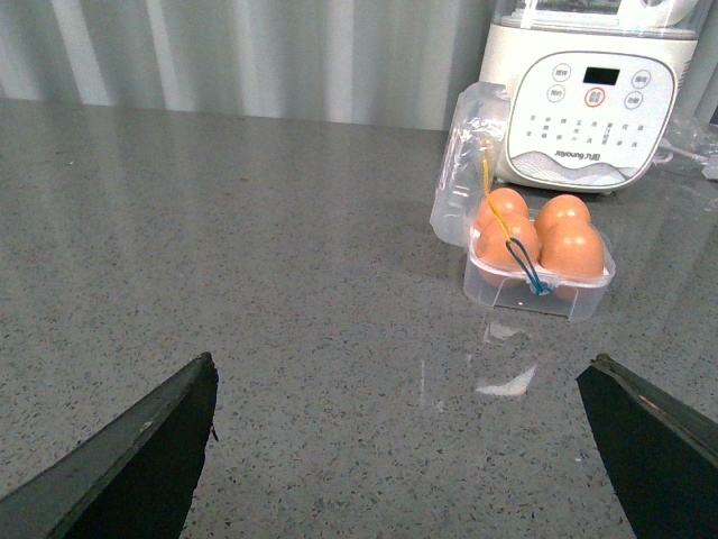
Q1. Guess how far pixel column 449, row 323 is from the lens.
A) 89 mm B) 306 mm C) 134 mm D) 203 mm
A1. B) 306 mm

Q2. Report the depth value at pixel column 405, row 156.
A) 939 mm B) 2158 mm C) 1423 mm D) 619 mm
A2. D) 619 mm

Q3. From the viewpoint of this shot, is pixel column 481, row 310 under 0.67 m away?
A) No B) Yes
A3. B) Yes

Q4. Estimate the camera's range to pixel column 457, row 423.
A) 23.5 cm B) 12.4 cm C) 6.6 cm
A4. A) 23.5 cm

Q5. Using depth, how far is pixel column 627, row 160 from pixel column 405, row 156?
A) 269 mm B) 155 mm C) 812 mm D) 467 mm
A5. A) 269 mm

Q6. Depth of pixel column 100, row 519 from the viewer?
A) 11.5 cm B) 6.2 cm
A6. B) 6.2 cm

